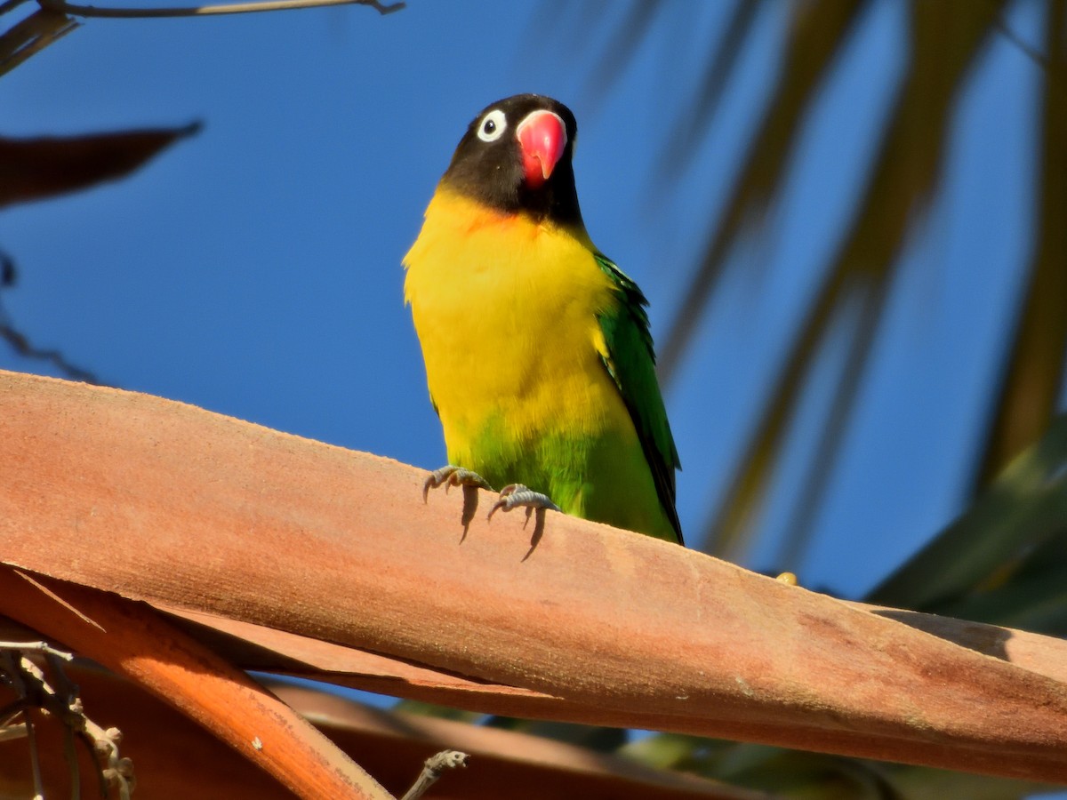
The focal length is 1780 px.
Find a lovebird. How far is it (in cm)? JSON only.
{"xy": [538, 334], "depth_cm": 39.8}
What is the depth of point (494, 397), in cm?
39.9
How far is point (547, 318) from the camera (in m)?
0.399
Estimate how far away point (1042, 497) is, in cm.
38.5
